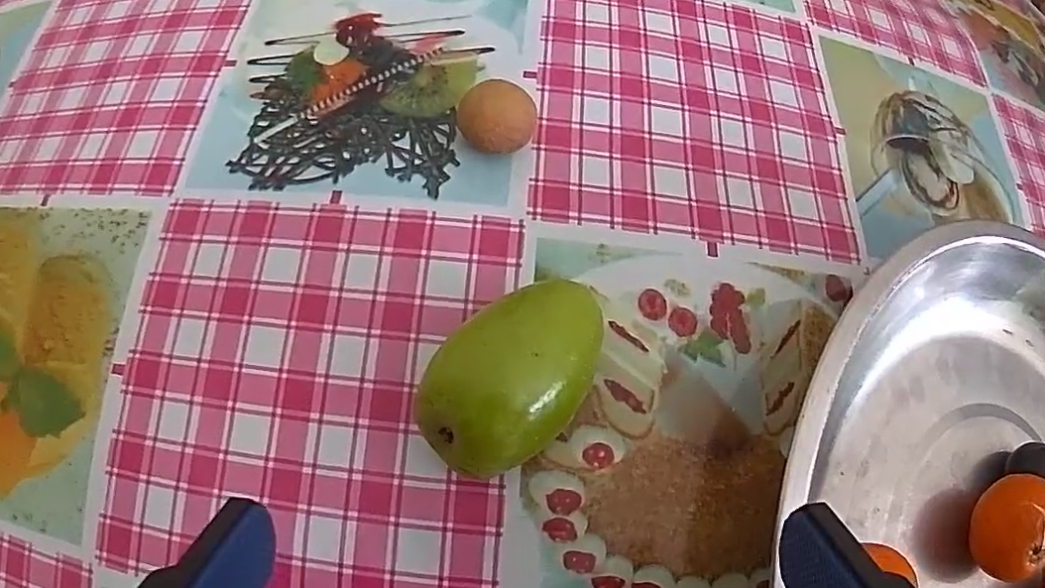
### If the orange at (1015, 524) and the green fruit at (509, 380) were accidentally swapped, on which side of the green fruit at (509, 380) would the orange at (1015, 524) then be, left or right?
left

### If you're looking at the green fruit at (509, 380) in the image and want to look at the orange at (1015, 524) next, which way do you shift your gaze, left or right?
right

